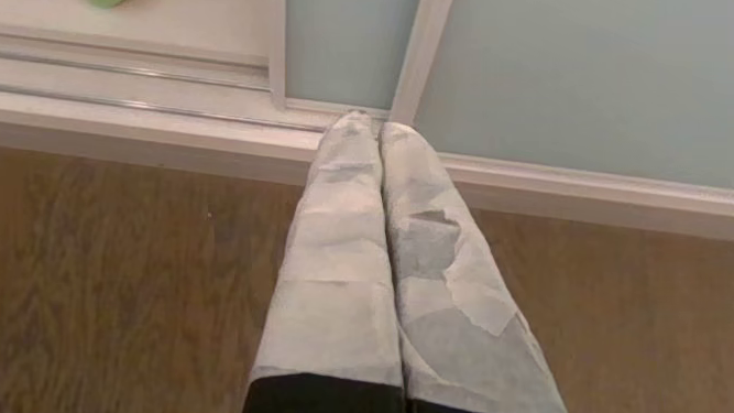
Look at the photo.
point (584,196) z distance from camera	784 millimetres
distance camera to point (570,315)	785 millimetres
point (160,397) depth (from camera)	687 millimetres
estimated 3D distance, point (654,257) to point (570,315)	130 millimetres
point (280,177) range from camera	787 millimetres
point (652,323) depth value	796 millimetres
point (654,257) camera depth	830 millimetres
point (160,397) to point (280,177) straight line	262 millimetres
